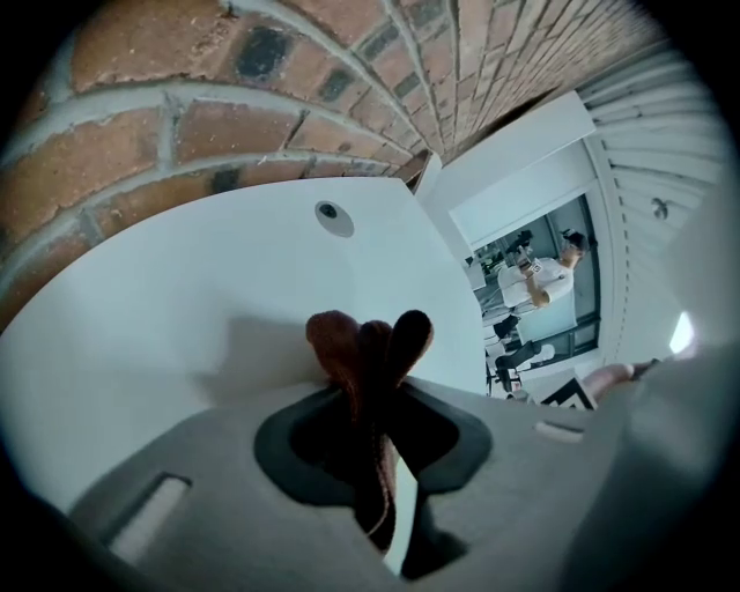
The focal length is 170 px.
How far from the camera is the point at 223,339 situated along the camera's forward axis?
0.091m

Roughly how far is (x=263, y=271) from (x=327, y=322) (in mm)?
72

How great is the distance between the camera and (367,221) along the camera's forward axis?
10.42 inches

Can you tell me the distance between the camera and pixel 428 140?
1.412 feet

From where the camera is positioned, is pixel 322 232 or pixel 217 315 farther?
pixel 322 232

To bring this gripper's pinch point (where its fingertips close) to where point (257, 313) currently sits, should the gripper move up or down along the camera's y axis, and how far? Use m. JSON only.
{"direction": "up", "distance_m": 0.039}

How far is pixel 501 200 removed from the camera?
1.462 meters

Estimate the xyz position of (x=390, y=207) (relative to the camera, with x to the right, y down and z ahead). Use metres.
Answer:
(0.048, -0.189, 0.358)

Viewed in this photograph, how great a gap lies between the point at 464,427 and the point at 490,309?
5.129ft

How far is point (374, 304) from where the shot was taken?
0.662 feet

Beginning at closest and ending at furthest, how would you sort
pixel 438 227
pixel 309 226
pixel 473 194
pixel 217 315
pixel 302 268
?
pixel 217 315, pixel 302 268, pixel 309 226, pixel 473 194, pixel 438 227

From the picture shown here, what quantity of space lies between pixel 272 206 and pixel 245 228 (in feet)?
0.138

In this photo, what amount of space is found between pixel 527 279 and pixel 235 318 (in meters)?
1.516

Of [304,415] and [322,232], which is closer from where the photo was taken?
[304,415]

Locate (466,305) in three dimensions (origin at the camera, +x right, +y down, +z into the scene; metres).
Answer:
(0.305, 0.038, 0.501)

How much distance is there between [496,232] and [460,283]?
5.720 feet

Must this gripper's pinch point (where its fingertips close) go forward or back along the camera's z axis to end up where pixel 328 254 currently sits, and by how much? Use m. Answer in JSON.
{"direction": "forward", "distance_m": 0.072}

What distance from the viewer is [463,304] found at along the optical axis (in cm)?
47.1

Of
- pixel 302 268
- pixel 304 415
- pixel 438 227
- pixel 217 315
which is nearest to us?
pixel 304 415

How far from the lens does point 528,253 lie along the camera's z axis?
0.940 m

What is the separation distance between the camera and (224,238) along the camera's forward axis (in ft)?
0.363

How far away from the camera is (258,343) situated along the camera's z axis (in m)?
0.105

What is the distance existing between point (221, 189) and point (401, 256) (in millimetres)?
270

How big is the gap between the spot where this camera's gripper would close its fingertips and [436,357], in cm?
18.3

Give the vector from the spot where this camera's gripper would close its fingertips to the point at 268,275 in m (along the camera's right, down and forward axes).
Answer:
(-0.088, -0.068, 0.018)

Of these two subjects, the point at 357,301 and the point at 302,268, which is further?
the point at 357,301

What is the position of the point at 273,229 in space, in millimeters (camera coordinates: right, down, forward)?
(-88, -60, 145)
